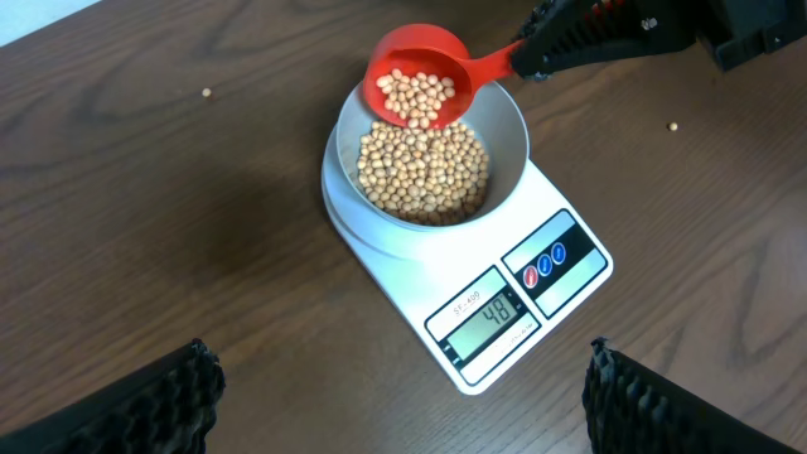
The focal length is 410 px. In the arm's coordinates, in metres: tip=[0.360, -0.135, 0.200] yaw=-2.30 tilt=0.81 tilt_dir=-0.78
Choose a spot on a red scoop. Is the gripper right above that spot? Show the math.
Red scoop: at (419, 48)
Where the gripper would land: (387, 374)
Offset right in the image ≈ 0.011 m
Offset up in the image ≈ 0.172 m
Image right, in the arm's axes = (cos(yaw), sin(yaw)) = (cos(-2.30), sin(-2.30)) = (-0.666, -0.746)
Image up, in the arm's axes = (-sin(yaw), cos(yaw)) = (0.746, -0.666)
Move = offset right × image right + offset up × image up = 0.011 × (-0.666, -0.746) + 0.172 × (0.746, -0.666) = (0.121, -0.123) m
Goal = tip + move = (0.360, -0.135) + (0.121, -0.123) = (0.481, -0.258) m
Length of the move = √(0.121² + (-0.123)²) = 0.173 m
Lined up (within 0.02 m)? 0.173 ≥ 0.02, so no
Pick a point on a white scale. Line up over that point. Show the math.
White scale: at (483, 283)
Where the gripper would land: (387, 374)
Offset right in the image ≈ 0.067 m
Offset up in the image ≈ 0.062 m
Image right, in the arm's axes = (cos(yaw), sin(yaw)) = (cos(-2.30), sin(-2.30)) = (-0.666, -0.746)
Image up, in the arm's axes = (-sin(yaw), cos(yaw)) = (0.746, -0.666)
Move = offset right × image right + offset up × image up = 0.067 × (-0.666, -0.746) + 0.062 × (0.746, -0.666) = (0.002, -0.091) m
Goal = tip + move = (0.360, -0.135) + (0.002, -0.091) = (0.362, -0.226) m
Length of the move = √(0.002² + (-0.091)²) = 0.091 m
Lined up to begin with (within 0.02 m)? 0.091 ≥ 0.02, so no
